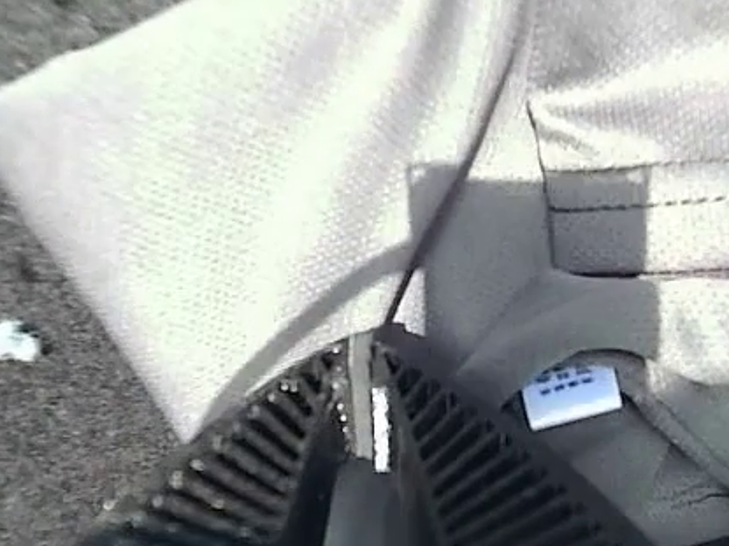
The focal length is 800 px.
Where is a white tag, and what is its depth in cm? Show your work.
Position in the image: (568, 394)
Opposite edges: (523, 404), (616, 381)
Apparent span = sqrt((616 - 523)^2 + (404 - 381)^2) = 96 px
True span ≈ 1.6 cm
Distance from the camera = focal length * true span / apparent span = 800 * 1.6 / 96 = 13.3 cm
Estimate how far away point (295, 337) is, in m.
0.131
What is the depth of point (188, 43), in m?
0.123
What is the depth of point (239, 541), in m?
0.088
